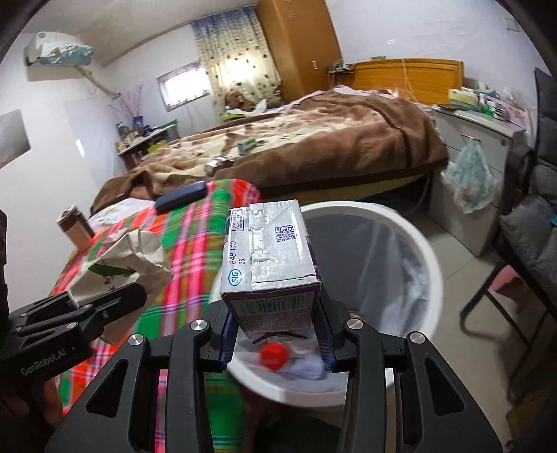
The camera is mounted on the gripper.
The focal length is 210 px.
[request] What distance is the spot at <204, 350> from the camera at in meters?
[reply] 0.07 metres
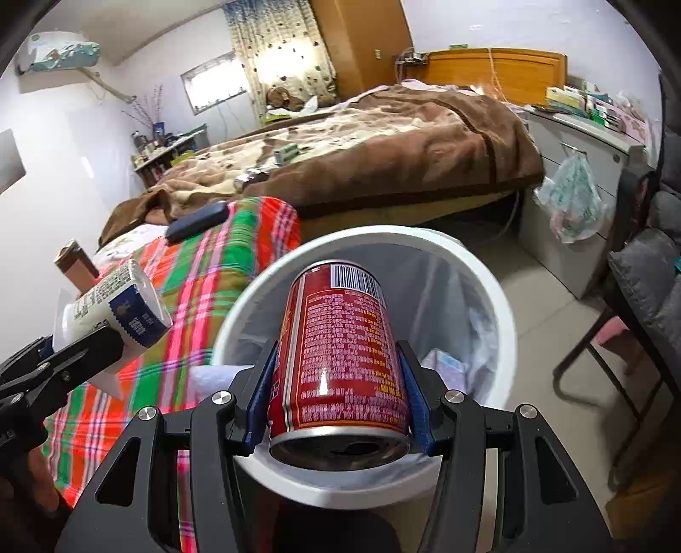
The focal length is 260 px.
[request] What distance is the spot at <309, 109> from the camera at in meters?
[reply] 2.04 metres
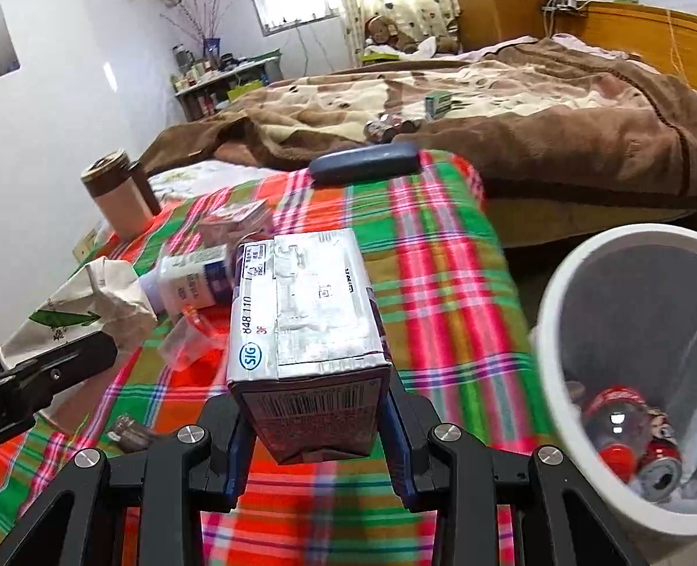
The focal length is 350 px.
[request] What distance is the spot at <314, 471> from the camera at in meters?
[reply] 0.17 metres
